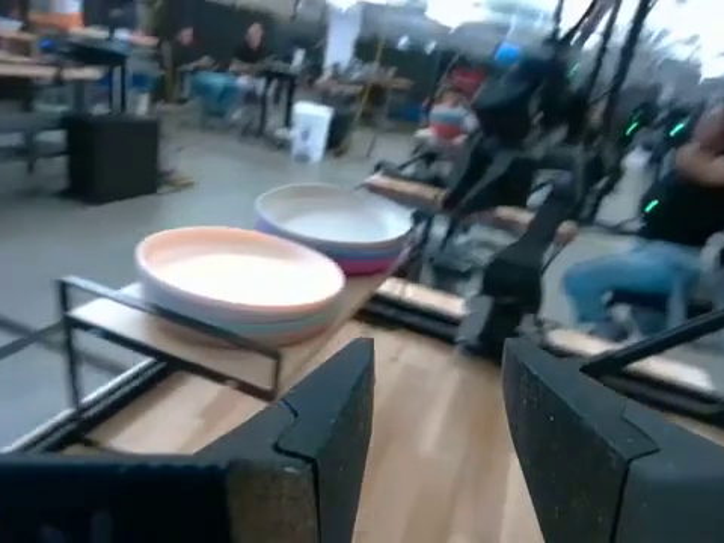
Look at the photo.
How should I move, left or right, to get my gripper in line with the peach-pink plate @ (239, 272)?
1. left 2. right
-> 1.
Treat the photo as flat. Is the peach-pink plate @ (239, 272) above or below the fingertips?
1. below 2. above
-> 2.
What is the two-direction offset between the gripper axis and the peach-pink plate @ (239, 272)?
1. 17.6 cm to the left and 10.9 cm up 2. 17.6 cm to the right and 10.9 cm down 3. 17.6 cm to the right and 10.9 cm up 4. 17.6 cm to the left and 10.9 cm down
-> 4.
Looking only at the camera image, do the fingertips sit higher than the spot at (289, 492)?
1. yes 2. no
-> 1.
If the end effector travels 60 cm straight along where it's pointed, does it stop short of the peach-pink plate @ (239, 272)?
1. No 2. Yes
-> 1.
